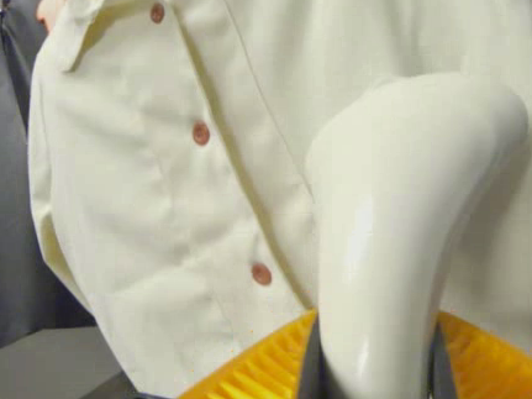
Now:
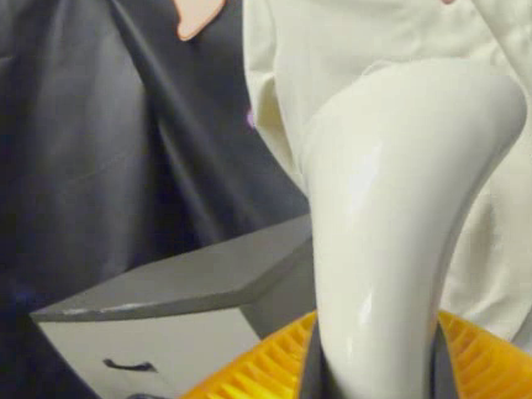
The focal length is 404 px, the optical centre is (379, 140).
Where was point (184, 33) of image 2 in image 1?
hidden
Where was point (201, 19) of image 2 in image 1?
hidden
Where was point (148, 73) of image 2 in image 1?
hidden
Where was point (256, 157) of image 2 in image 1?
hidden
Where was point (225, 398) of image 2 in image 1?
on the gripper
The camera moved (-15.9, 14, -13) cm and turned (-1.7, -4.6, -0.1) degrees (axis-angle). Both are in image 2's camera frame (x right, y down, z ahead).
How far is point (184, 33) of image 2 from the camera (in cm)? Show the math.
Same point in image 1: hidden, so can't triangulate
Estimated depth: about 82.1 cm
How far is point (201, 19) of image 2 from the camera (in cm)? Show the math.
Same point in image 1: hidden, so can't triangulate
Estimated depth: about 80.6 cm
